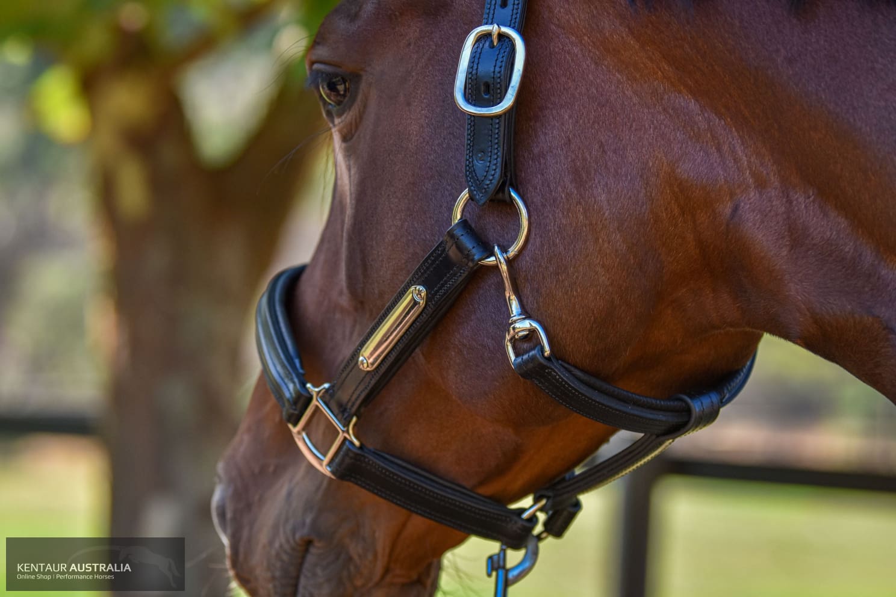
the leather cheek piece at pixel (439, 300) major axis length (centimetres): 15.5
the gold metal ring at pixel (519, 235) grasp width (centimetres): 5.2
the brass name plate_width (centimetres): 1.6
the brass name plate tip-to-tip length (centimetres): 7.1
the brass name plate camera depth (centimetres): 92.3
